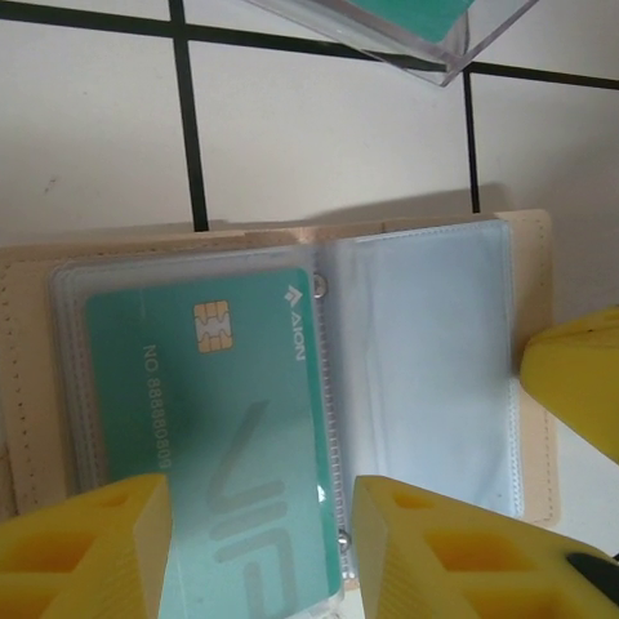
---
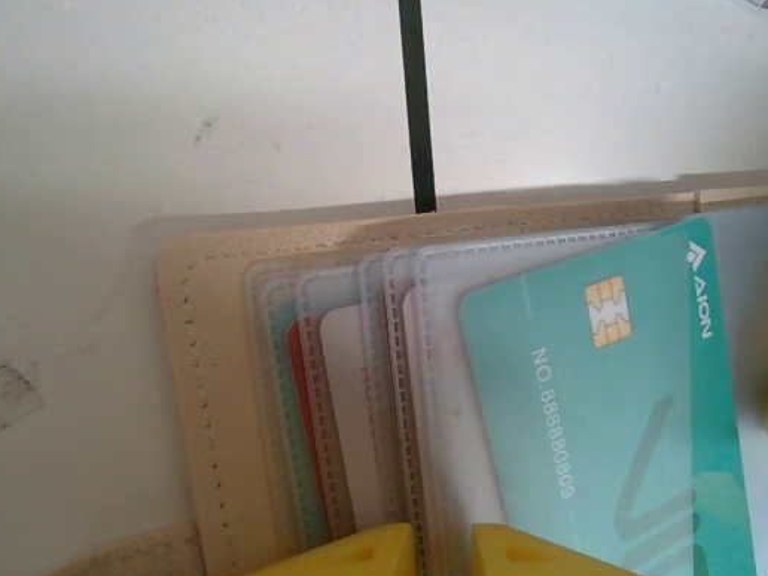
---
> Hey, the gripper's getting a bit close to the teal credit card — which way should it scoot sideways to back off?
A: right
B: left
B
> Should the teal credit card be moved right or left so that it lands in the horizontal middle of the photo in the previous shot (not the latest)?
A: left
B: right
B
